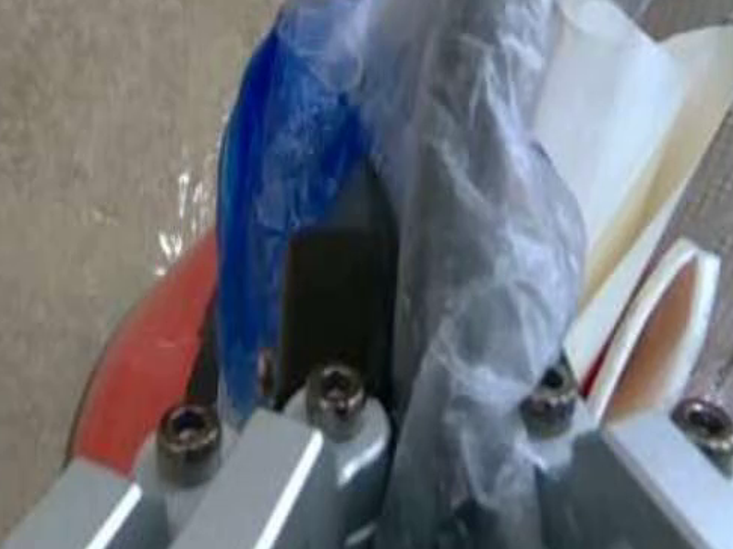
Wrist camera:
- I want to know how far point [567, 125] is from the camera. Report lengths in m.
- 0.150 m
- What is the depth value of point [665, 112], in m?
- 0.172 m
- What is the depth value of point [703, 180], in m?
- 0.214 m
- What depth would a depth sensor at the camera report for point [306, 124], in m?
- 0.135 m
